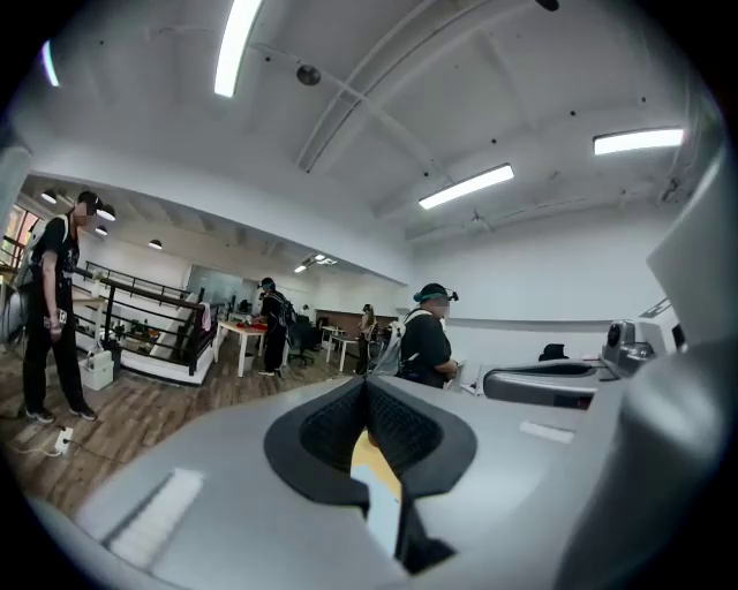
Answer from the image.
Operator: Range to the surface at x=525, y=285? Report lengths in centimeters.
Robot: about 220.8 centimeters
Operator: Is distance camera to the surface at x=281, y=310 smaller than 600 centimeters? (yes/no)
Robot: yes
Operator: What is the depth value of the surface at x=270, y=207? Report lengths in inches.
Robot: about 83.8 inches
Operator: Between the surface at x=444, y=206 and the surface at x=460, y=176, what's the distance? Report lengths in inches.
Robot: about 25.9 inches
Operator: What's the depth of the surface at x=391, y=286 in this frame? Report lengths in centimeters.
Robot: about 450.1 centimeters
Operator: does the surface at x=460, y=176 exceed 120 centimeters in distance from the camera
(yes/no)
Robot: yes
